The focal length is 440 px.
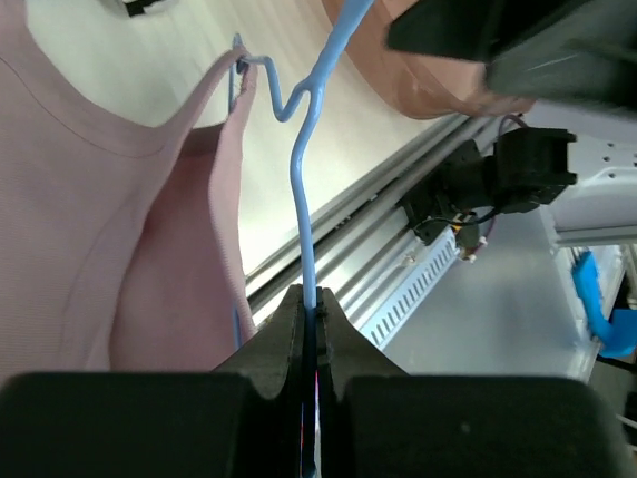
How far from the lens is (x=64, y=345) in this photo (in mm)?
273

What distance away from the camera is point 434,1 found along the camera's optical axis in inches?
9.37

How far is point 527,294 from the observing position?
719 mm

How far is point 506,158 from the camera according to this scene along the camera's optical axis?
47.7 centimetres

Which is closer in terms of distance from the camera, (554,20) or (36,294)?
(554,20)

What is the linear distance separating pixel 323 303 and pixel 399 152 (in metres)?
0.430

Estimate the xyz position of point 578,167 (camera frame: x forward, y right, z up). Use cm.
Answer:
(45.8, 27.8, 7.6)

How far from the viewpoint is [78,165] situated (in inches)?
11.26

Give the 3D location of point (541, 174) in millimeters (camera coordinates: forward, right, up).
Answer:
(452, 234, 68)

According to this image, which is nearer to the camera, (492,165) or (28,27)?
(28,27)

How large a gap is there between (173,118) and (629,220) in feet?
2.529

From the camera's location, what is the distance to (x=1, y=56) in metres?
0.262

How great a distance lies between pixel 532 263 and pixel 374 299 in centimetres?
41.2

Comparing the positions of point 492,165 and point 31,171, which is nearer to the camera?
point 31,171

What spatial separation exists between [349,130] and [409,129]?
4.28 inches

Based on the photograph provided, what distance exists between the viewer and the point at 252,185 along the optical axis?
1.237 ft

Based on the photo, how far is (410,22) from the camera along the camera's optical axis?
240 millimetres
